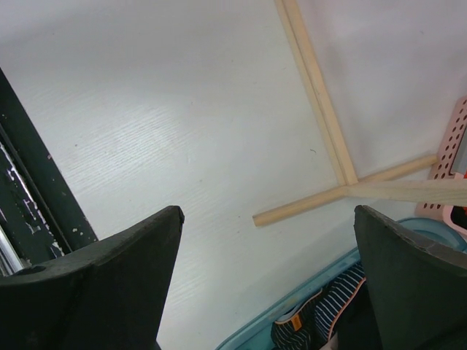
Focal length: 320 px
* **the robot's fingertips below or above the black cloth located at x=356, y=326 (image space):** Above.
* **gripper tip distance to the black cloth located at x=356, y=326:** 10.5 in.
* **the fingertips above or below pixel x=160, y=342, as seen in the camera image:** Above.
